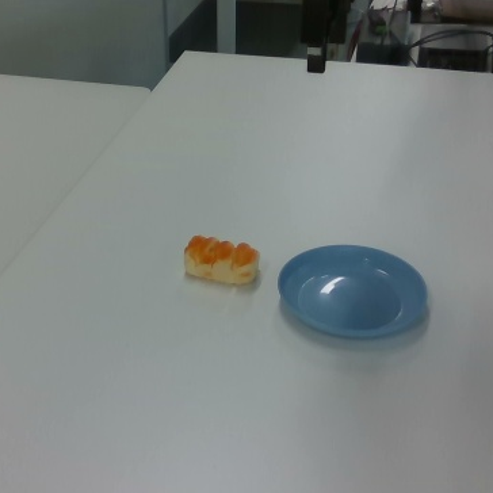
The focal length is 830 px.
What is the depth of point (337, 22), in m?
1.060
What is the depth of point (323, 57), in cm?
99.8
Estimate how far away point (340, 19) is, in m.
1.056
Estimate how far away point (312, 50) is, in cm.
99.2
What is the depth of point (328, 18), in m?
0.977
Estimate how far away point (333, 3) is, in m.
0.975
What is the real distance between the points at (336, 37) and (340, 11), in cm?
3.4
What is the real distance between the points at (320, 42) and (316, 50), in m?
0.034
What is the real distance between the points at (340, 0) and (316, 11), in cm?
4.9
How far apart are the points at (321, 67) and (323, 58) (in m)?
0.011
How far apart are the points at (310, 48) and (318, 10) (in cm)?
5.5
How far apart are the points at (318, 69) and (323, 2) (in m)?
0.089
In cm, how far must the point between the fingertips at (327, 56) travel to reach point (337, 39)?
4.3
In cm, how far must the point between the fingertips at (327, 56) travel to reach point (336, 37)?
4.4
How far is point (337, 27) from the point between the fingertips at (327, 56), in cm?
4.8
